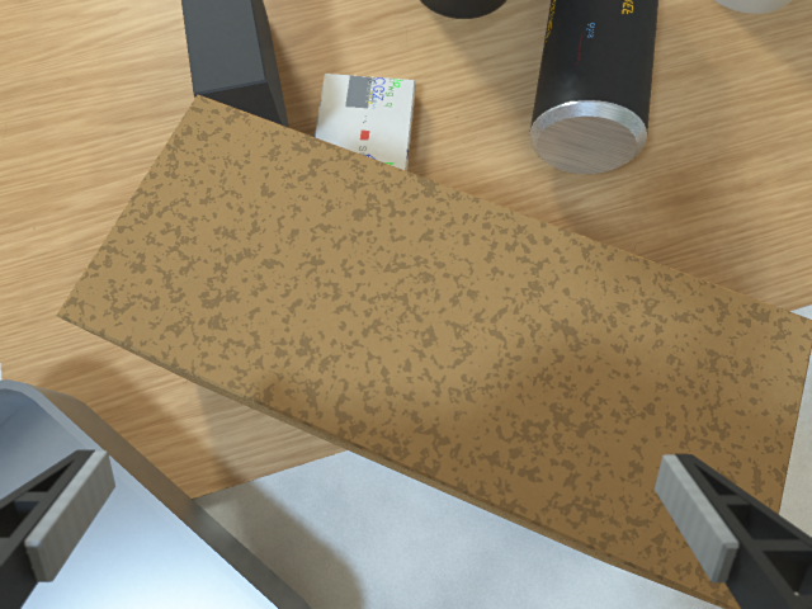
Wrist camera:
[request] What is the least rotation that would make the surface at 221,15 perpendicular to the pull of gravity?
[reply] ~0°.
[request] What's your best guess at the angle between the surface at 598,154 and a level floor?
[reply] ~90°.
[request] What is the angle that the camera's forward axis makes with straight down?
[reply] ~18°.
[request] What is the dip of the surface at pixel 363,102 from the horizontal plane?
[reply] ~0°.
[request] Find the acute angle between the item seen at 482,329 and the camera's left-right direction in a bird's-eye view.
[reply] ~23°.
